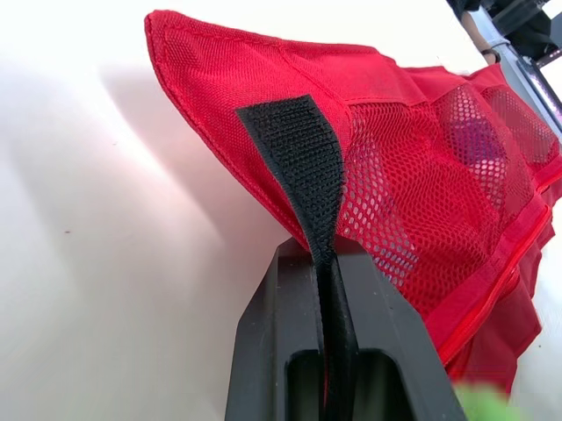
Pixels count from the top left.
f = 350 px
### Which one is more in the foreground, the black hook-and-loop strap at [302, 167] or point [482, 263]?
The black hook-and-loop strap at [302, 167]

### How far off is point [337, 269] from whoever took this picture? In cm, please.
7.2 centimeters

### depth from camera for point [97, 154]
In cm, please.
10.9 centimeters

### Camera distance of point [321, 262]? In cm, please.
7.6 centimeters

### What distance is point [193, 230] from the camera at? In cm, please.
11.2 centimeters

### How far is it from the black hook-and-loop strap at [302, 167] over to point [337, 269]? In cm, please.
2.7 centimeters

